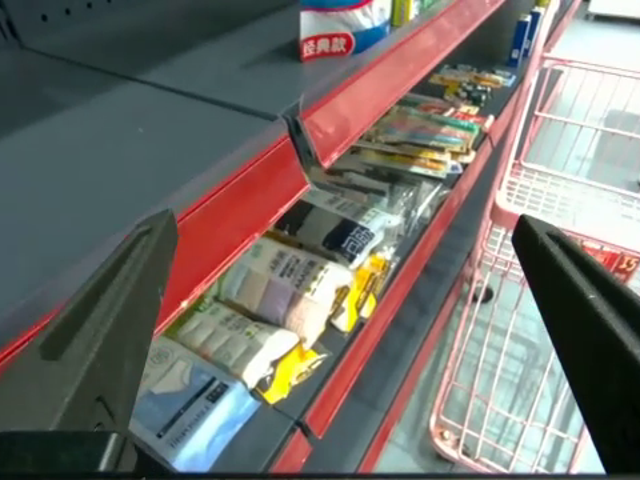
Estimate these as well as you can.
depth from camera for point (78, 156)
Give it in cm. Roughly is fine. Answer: The camera is 25 cm from point (78, 156).
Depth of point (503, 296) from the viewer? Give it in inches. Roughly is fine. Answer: I'd say 54 in.
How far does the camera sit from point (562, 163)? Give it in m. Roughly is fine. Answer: Maybe 1.97 m.
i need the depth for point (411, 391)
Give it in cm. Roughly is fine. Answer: The depth is 105 cm.
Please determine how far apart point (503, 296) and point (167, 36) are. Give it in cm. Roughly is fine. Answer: Roughly 125 cm.
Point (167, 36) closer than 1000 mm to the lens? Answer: yes
